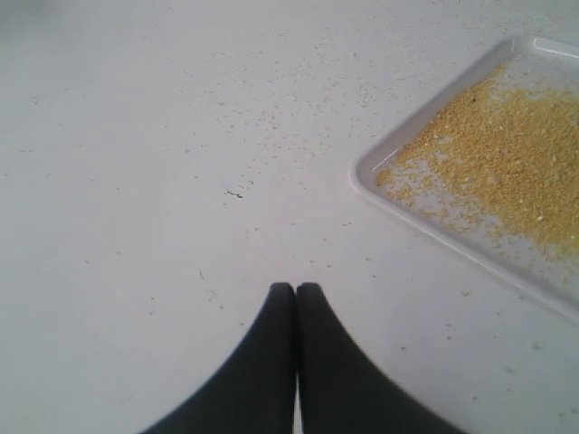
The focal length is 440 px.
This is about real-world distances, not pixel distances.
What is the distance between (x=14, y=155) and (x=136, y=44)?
0.20m

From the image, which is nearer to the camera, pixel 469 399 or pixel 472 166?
pixel 469 399

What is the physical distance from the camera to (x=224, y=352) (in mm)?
240

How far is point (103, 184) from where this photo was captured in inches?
13.64

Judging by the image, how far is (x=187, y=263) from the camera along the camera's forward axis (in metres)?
0.28

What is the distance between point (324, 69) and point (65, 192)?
0.25 metres

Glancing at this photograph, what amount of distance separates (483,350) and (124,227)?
0.24 m

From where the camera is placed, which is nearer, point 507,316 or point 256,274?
point 507,316

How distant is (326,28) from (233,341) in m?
0.37

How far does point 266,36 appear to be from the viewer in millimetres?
492

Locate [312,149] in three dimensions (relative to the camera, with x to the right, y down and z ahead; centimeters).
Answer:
(1.9, -3.7, 35.2)

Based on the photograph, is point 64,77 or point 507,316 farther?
point 64,77

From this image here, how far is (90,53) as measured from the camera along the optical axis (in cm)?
50.8

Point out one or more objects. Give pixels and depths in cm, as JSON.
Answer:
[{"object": "tray", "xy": [427, 228], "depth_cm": 28.0}]

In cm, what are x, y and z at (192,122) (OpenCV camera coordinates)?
(-8.5, -6.6, 39.4)

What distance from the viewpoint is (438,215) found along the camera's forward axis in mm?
290

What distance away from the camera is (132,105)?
1.390 feet

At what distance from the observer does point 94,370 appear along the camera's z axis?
0.24 m
